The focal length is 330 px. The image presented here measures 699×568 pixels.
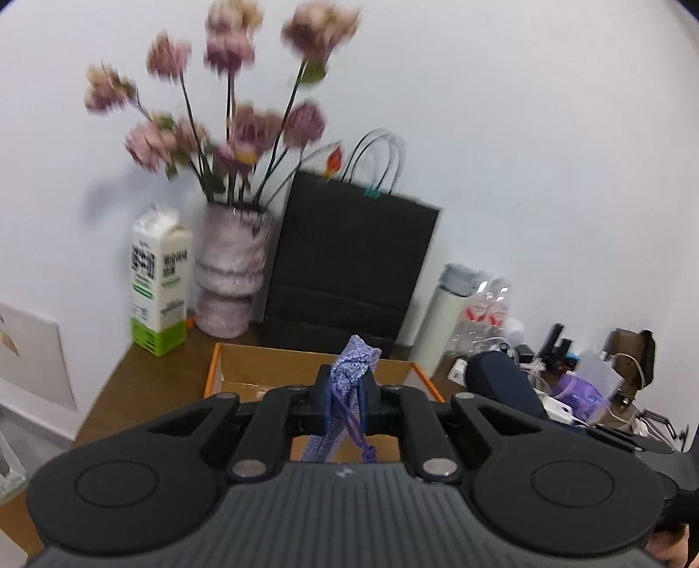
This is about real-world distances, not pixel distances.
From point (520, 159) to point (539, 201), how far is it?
4.64 inches

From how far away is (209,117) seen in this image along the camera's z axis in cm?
51.7

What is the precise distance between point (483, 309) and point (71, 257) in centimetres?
99.0

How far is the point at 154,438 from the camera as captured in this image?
6.2 cm

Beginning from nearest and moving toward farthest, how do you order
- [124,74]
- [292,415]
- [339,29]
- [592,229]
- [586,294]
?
[292,415], [339,29], [124,74], [592,229], [586,294]

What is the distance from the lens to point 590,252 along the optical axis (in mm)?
763

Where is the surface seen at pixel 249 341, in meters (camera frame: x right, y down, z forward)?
(-0.184, 0.091, 0.596)

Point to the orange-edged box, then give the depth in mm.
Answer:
(271, 372), 485 mm

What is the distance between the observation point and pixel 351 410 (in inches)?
4.93

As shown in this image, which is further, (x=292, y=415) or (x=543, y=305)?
(x=543, y=305)

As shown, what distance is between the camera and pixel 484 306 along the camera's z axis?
71.8 centimetres

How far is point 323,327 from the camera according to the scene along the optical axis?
0.597 m

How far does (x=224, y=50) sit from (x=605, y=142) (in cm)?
95.8

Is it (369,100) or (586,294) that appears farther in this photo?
(586,294)

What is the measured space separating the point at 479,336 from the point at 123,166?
2.929 feet

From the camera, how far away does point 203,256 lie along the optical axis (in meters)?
0.510

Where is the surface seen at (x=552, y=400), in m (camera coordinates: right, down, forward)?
(0.471, 0.244, 0.608)

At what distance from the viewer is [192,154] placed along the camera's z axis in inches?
16.37
